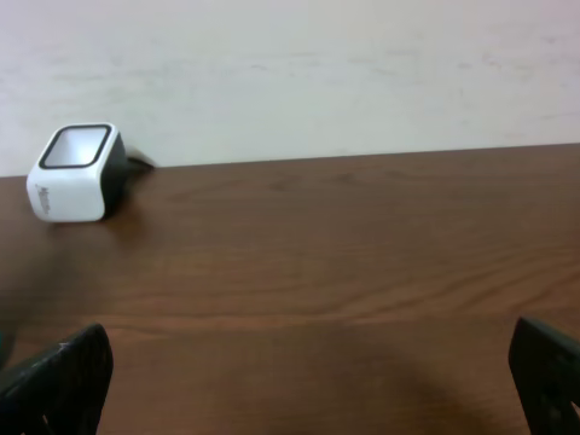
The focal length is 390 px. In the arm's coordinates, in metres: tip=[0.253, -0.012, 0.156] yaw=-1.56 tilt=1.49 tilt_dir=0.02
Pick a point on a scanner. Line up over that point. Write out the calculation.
Scanner: at (74, 172)
Spot straight below the gripper: below the picture
Offset right in the picture ≈ -0.272 m
Offset up in the picture ≈ 0.344 m
Picture right, in the arm's axes = (cos(yaw), sin(yaw)) = (cos(-1.56), sin(-1.56)) = (0.011, -1.000)
Picture up, in the arm's axes = (-sin(yaw), cos(yaw)) = (1.000, 0.011)
Move = offset right × picture right + offset up × picture up = -0.272 × (0.011, -1.000) + 0.344 × (1.000, 0.011) = (0.341, 0.276) m
Goal = tip + move = (0.253, -0.012) + (0.341, 0.276) = (0.594, 0.264) m
Distance to move = √(0.341² + 0.276²) = 0.439 m
Lined up before the move (within 0.02 m)? 0.439 ≥ 0.02, so no
